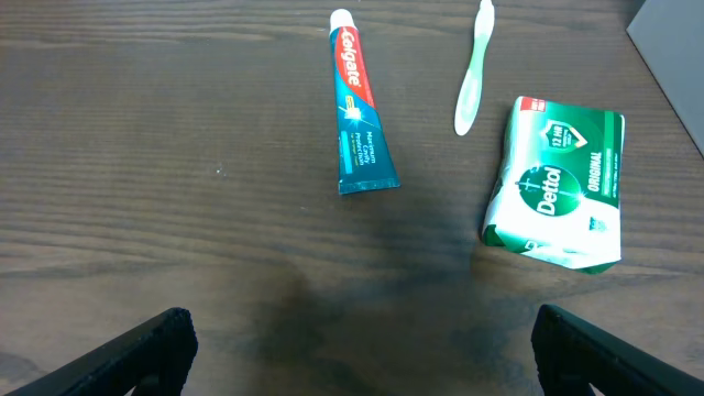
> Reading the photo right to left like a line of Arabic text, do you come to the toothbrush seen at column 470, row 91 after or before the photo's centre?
Before
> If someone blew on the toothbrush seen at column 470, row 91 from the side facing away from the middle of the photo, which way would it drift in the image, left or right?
Left
